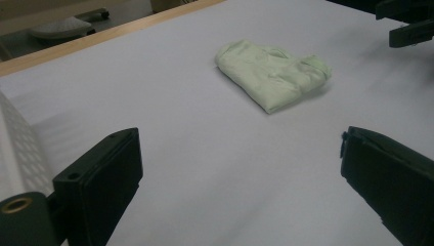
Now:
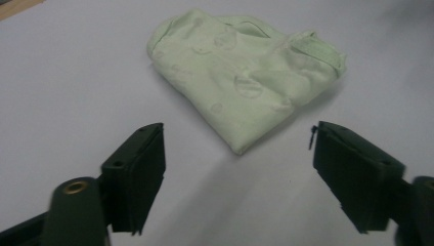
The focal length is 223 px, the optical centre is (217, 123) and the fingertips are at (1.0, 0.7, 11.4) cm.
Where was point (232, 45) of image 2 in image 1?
[266, 60]
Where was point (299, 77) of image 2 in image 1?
[304, 75]
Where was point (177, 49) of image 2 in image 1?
[234, 59]
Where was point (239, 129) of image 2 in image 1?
[271, 98]
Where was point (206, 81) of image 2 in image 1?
[251, 75]
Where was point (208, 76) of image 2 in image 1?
[252, 73]
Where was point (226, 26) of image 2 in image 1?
[262, 50]
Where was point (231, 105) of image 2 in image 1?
[266, 86]
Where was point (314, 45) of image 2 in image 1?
[314, 60]
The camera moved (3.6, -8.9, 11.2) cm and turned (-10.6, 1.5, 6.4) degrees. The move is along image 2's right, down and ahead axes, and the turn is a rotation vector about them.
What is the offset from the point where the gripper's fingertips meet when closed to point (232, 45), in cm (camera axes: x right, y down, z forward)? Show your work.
Match in image 1: (266, 60)
Lens distortion: small
With the camera's turn undone = (266, 60) rotated by (10.6, -1.5, -6.4) degrees = (253, 8)
Parallax in y = 8 - 45 = -37 px
Pixels from centre = 8 - 123 = -115 px
Depth = (focal length * move down - pixels from centre * move ahead) / parallax = (223 * (-8.9) - (-115) * 11.2) / (-37) = (-1984.7 - (-1288)) / (-37) = -696.7 / (-37) = 18.8 cm
Right of the camera = (x - centre x) * depth / focal length = (232 - 217) * 18.8 / 223 = 1.3 cm
Down from the camera = (y - centre y) * depth / focal length = (45 - 123) * 18.8 / 223 = -6.6 cm
Offset = (right, down, depth) - fingertips = (1.3, -6.6, 18.8) - (1.0, 0.7, 11.4) = (0.3, -7.3, 7.4) cm
Is that point where the fingertips would close? no
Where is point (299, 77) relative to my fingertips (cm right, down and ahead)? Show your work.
Match in image 1: (304, 75)
Lens distortion: small
With the camera's turn undone = (304, 75) rotated by (10.6, -1.5, -6.4) degrees = (294, 20)
Parallax in y = 20 - 77 = -57 px
Pixels from centre = 20 - 123 = -103 px
Depth = (focal length * move down - pixels from centre * move ahead) / parallax = (223 * (-8.9) - (-103) * 11.2) / (-57) = (-1984.7 - (-1153.6)) / (-57) = -831.1 / (-57) = 14.6 cm
Right of the camera = (x - centre x) * depth / focal length = (299 - 217) * 14.6 / 223 = 5.4 cm
Down from the camera = (y - centre y) * depth / focal length = (77 - 123) * 14.6 / 223 = -3.0 cm
Offset = (right, down, depth) - fingertips = (5.4, -3.0, 14.6) - (1.0, 0.7, 11.4) = (4.4, -3.7, 3.2) cm
Is that point where the fingertips would close? no
